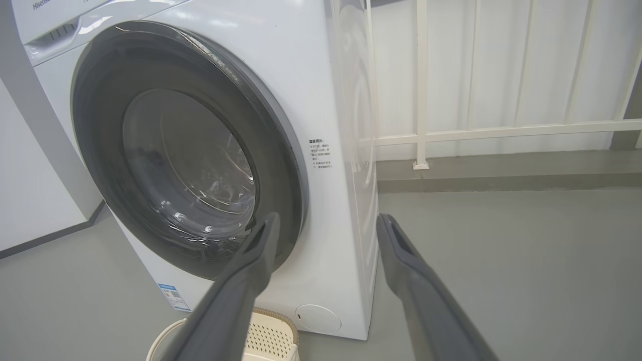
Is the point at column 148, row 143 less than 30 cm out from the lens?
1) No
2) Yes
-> 1) No
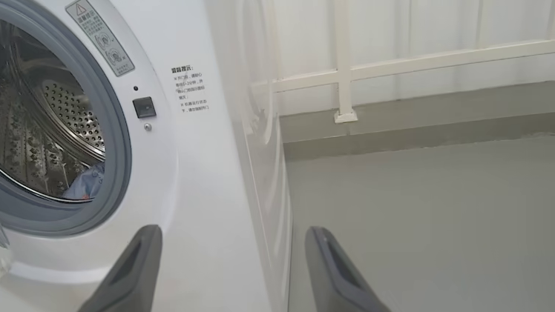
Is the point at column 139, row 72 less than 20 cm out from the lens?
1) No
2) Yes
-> 1) No
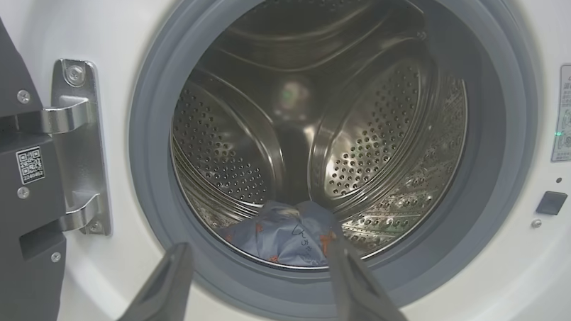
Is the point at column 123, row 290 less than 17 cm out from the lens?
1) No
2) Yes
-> 1) No
